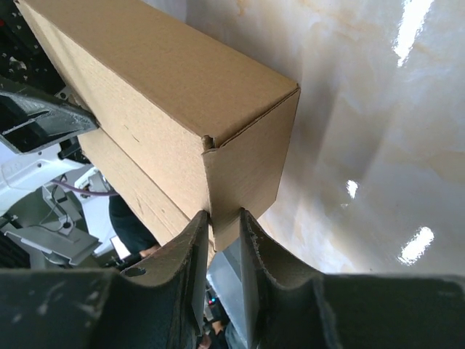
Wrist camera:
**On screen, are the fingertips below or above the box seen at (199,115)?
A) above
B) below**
B

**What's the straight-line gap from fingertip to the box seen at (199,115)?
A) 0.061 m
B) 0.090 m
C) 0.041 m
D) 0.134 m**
A

